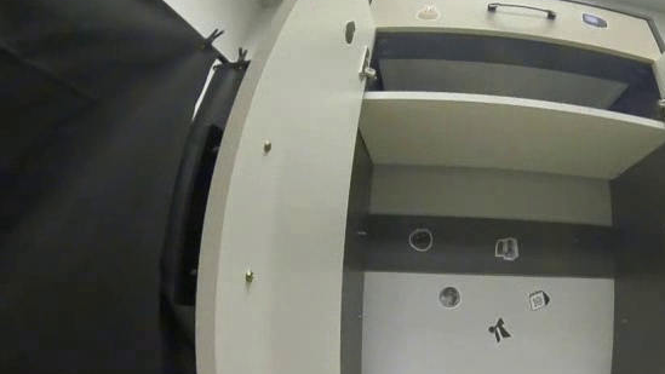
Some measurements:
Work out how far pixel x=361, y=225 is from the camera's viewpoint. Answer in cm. 64.5cm
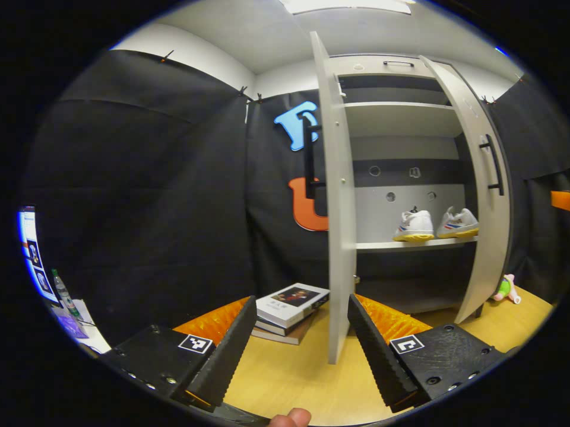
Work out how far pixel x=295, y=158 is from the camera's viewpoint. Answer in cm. 103.6cm
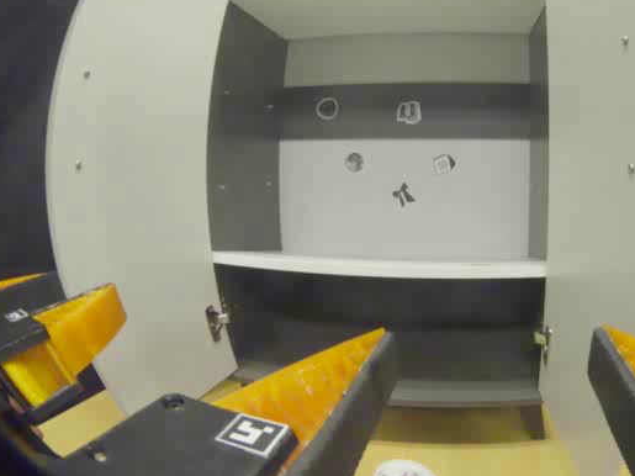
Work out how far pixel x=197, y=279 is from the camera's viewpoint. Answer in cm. 54.3cm
